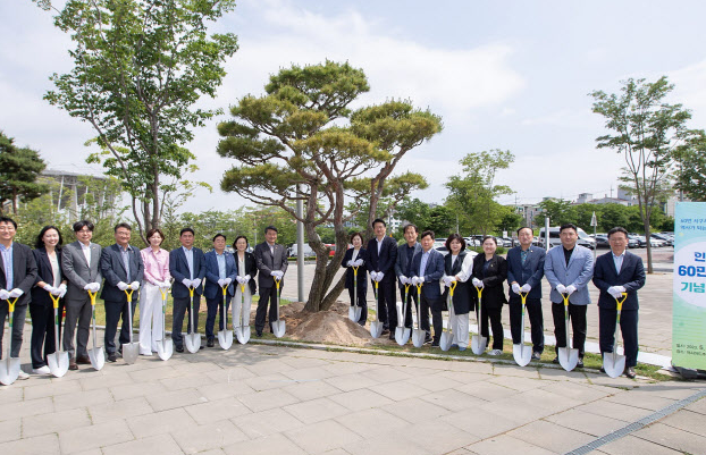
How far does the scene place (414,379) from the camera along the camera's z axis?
14.2ft

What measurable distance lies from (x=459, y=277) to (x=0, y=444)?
445cm

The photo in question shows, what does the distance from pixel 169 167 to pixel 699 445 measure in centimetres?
796

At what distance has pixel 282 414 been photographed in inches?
136

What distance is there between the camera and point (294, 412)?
3.50 meters

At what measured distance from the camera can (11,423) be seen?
333 centimetres

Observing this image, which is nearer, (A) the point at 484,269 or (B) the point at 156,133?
(A) the point at 484,269

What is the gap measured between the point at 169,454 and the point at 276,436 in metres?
0.68

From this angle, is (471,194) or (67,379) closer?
(67,379)

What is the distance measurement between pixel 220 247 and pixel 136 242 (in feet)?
29.6

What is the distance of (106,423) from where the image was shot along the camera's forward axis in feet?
10.9

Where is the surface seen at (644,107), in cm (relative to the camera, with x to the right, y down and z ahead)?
(968, -400, 1468)

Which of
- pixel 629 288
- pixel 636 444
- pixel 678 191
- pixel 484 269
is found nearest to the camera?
pixel 636 444

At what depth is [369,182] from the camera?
7.90 meters

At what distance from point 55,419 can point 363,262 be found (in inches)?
164

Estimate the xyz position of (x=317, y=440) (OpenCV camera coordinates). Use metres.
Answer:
(-0.24, 1.45, 3.00)

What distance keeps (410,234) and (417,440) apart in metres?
3.16

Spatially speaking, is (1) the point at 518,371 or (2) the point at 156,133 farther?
(2) the point at 156,133

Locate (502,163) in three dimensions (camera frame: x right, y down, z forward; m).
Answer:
(7.41, -3.15, 21.98)

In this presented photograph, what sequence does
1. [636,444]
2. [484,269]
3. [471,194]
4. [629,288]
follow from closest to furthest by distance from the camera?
[636,444] < [629,288] < [484,269] < [471,194]

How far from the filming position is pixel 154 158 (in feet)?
25.2

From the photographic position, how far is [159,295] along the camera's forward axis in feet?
18.2

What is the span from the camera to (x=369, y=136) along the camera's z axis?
235 inches
